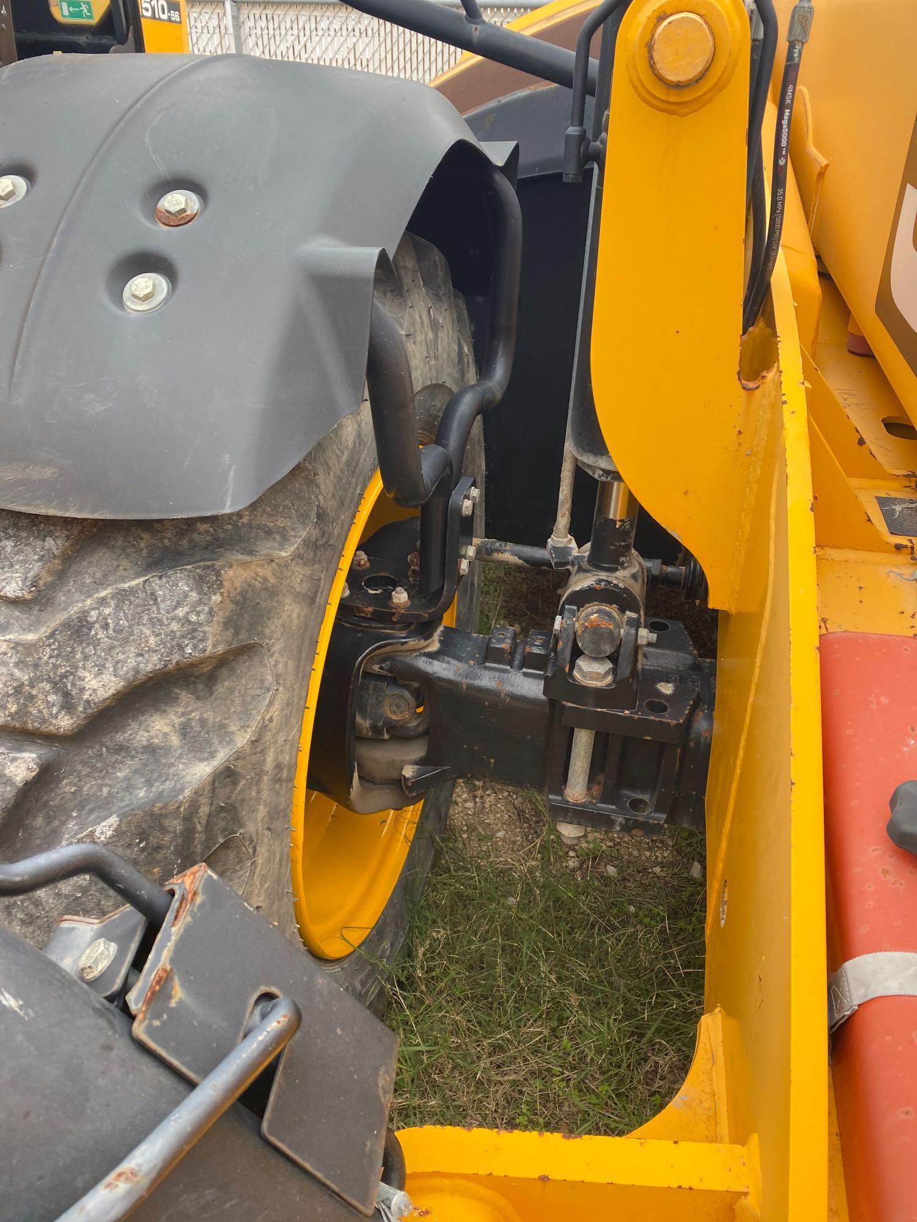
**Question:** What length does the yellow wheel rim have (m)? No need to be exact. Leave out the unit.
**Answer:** 0.6

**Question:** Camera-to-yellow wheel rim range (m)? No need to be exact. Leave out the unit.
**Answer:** 1.6

